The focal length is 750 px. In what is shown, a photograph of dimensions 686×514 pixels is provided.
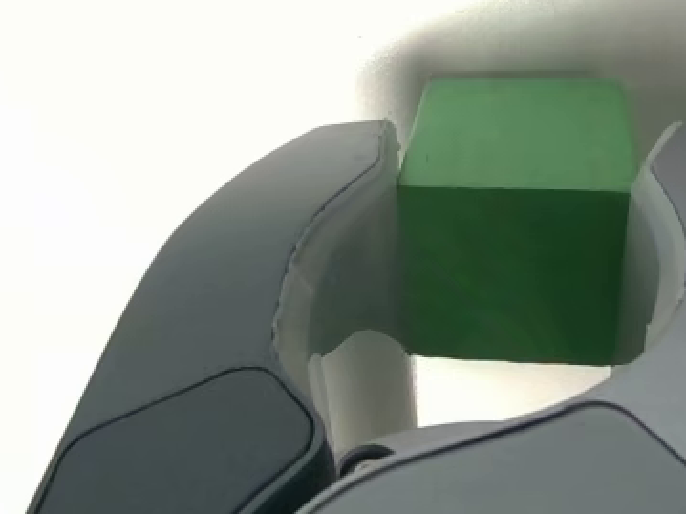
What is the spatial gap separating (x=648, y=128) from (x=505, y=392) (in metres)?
0.09

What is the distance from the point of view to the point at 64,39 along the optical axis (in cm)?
16.9

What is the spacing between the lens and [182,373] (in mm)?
78

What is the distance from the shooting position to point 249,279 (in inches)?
3.47

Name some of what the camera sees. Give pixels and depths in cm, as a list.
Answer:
- small solid green cube [520,220]: 11.0 cm
- tabletop [41,25]: 16.8 cm

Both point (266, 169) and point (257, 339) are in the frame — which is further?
point (266, 169)

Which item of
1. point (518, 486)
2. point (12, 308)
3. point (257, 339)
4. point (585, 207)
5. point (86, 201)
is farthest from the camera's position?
point (12, 308)

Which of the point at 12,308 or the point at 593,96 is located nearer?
the point at 593,96

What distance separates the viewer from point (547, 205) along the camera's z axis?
0.11 metres

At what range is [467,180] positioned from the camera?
4.35 inches

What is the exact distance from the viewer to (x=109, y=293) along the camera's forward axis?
0.718ft

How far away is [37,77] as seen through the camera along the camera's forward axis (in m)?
0.18

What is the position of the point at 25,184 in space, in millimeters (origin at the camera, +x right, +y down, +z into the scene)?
(-82, -19, 199)

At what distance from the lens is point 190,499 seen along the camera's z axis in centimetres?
6.7

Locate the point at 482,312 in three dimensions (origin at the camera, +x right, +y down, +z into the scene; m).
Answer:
(0.022, 0.009, 0.119)

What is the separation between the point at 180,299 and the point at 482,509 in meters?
0.04

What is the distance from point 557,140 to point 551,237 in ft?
0.06

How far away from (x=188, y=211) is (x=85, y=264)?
0.04 m
